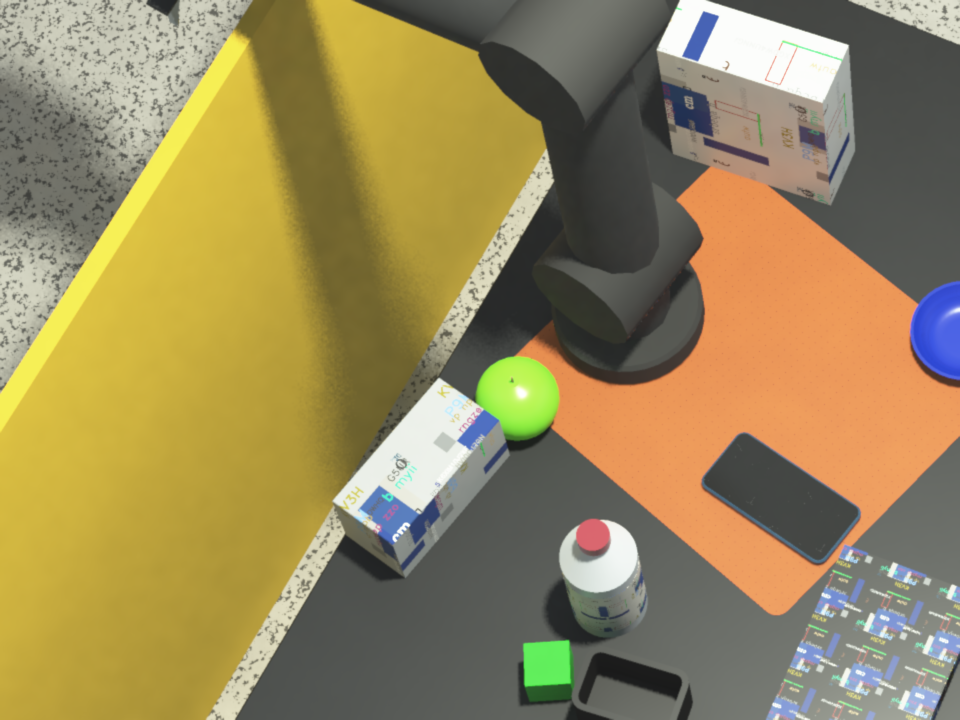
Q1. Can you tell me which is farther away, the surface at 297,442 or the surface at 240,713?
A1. the surface at 297,442

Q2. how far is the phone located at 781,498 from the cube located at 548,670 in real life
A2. 27 cm

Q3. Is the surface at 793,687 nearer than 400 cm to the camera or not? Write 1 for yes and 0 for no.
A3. 1

